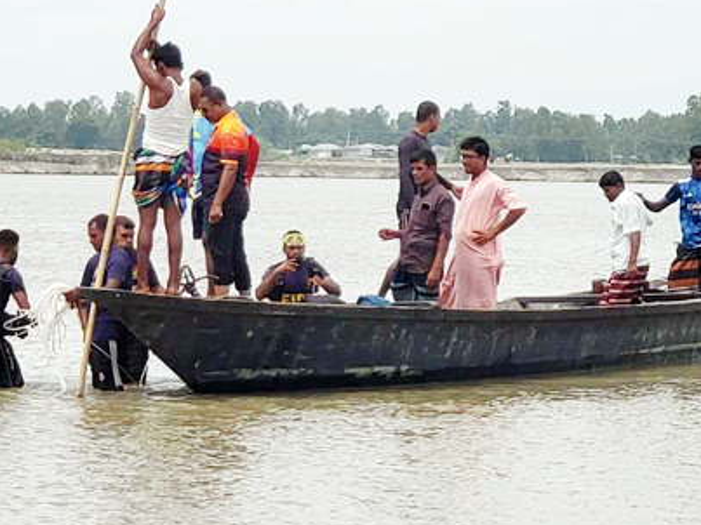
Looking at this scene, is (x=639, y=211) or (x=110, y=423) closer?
(x=110, y=423)

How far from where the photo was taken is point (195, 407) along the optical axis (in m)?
12.7

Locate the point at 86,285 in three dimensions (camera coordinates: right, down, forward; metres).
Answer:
(-1.84, 0.16, 12.99)

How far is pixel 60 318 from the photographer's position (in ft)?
43.1

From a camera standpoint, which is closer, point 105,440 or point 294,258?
point 105,440

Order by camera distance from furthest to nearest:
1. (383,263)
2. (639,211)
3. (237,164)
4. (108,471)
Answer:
(383,263) → (639,211) → (237,164) → (108,471)

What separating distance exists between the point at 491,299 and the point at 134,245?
276 cm

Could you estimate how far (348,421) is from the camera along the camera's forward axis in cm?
1237

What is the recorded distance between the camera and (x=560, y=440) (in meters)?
12.0

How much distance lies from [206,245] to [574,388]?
315 cm

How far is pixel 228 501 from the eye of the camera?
975 centimetres

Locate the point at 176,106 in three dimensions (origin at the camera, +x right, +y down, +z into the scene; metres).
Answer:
(-1.22, -1.09, 13.02)

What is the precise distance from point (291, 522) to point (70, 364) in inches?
272

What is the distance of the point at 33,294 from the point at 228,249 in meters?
11.7

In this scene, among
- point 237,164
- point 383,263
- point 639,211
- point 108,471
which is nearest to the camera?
point 108,471

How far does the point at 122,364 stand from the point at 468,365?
264cm

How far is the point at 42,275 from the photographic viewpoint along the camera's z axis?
92.0 ft

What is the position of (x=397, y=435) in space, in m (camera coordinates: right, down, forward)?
(0.30, 1.10, 11.87)

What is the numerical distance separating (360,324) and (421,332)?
66cm

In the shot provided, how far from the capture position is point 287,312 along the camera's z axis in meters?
12.7

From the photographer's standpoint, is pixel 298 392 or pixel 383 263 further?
pixel 383 263

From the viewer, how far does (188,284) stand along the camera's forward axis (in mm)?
13247

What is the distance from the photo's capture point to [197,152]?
13832 mm
